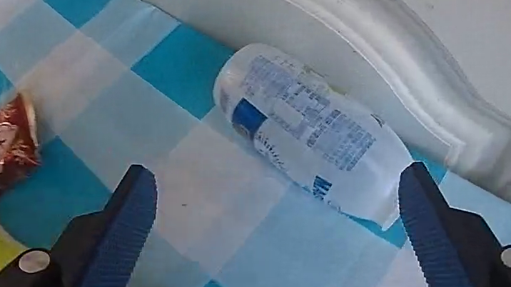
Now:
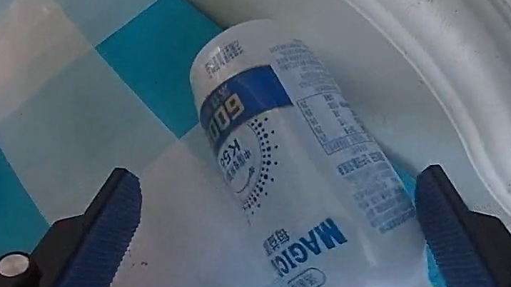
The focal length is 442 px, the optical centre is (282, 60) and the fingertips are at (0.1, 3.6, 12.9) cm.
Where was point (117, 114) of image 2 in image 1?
[153, 110]
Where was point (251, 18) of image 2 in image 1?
[249, 40]
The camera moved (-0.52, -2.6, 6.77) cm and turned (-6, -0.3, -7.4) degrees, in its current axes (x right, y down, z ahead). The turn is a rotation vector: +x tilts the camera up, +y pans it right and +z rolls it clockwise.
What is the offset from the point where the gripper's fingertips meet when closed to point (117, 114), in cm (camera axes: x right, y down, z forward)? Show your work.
Same point in image 1: (153, 110)
Lens distortion: small
With the camera's turn undone = (153, 110) rotated by (6, 0.3, 7.4) degrees = (154, 47)
Shift in y = 47 - 114 = -67 px
Pixels from centre = 47 - 60 = -13 px
Depth = (focal length * move down - pixels from centre * move ahead) / shift = (442 * (-2.6) - (-13) * 6.77) / (-67) = (-1149.2 - (-88.01)) / (-67) = -1061.19 / (-67) = 15.8 cm
Right of the camera ~ -6.2 cm
Down from the camera ~ 2.1 cm
Offset = (right, down, depth) - fingertips = (-6.2, 2.1, 15.8) - (0.1, 3.6, 12.9) = (-6.3, -1.5, 2.9) cm
Between the fingers? no
